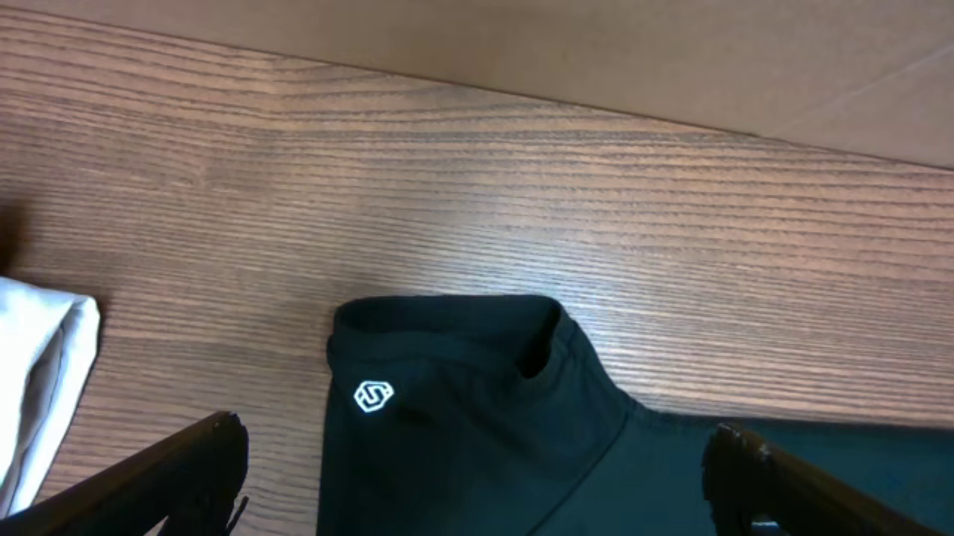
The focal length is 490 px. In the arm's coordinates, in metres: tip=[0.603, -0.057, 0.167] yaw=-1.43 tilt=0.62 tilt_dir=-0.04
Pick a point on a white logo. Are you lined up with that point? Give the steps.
White logo: pixel (373, 393)
Spot straight below the gripper: (438, 381)
Offset right in the picture ≈ -0.032 m
Offset up in the picture ≈ -0.007 m
Picture right, in the arm's axes = (cos(yaw), sin(yaw)) = (cos(-1.43), sin(-1.43)) = (0.140, -0.990)
Picture up, in the arm's axes = (-sin(yaw), cos(yaw)) = (0.990, 0.140)
Move = offset right × picture right + offset up × picture up = -0.032 × (0.140, -0.990) + (-0.007) × (0.990, 0.140) = (-0.011, 0.031) m
Goal = tip + move = (0.603, -0.057) + (-0.011, 0.031) = (0.592, -0.026) m
Distance to move = √((-0.011)² + 0.031²) = 0.033 m
Lined up (within 0.02 m)? 0.033 ≥ 0.02, so no
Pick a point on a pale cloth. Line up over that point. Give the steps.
Pale cloth: pixel (48, 317)
Spot straight below the gripper: (438, 381)
Offset right in the picture ≈ -0.175 m
Offset up in the picture ≈ 0.029 m
Picture right, in the arm's axes = (cos(yaw), sin(yaw)) = (cos(-1.43), sin(-1.43)) = (0.140, -0.990)
Picture up, in the arm's axes = (-sin(yaw), cos(yaw)) = (0.990, 0.140)
Move = offset right × picture right + offset up × picture up = -0.175 × (0.140, -0.990) + 0.029 × (0.990, 0.140) = (0.004, 0.177) m
Goal = tip + move = (0.603, -0.057) + (0.004, 0.177) = (0.607, 0.120) m
Distance to move = √(0.004² + 0.177²) = 0.177 m
Lined up before the move (within 0.02 m)? 0.177 ≥ 0.02, so no
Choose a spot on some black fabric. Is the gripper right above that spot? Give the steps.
Black fabric: pixel (509, 447)
Spot straight below the gripper: (438, 381)
Offset right in the picture ≈ 0.038 m
Offset up in the picture ≈ -0.034 m
Picture right, in the arm's axes = (cos(yaw), sin(yaw)) = (cos(-1.43), sin(-1.43)) = (0.140, -0.990)
Picture up, in the arm's axes = (-sin(yaw), cos(yaw)) = (0.990, 0.140)
Move = offset right × picture right + offset up × picture up = 0.038 × (0.140, -0.990) + (-0.034) × (0.990, 0.140) = (-0.028, -0.042) m
Goal = tip + move = (0.603, -0.057) + (-0.028, -0.042) = (0.575, -0.099) m
Distance to move = √((-0.028)² + (-0.042)²) = 0.050 m
Lined up (within 0.02 m)? 0.050 ≥ 0.02, so no
